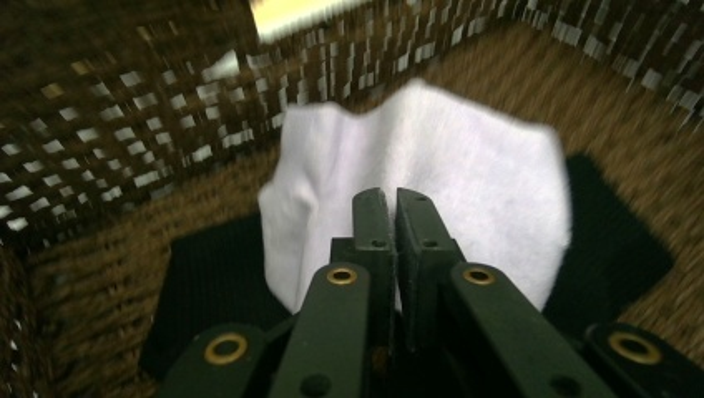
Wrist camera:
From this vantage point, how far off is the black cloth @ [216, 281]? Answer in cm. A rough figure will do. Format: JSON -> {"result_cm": 16}
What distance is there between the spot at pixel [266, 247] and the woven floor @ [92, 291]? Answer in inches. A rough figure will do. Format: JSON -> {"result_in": 3}
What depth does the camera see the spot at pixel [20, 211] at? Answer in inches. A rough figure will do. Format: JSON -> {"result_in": 7}
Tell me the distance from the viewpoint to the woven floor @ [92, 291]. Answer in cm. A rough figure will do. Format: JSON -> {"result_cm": 17}
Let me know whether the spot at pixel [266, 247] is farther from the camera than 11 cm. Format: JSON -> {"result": true}
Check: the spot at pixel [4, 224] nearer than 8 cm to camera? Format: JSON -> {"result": false}
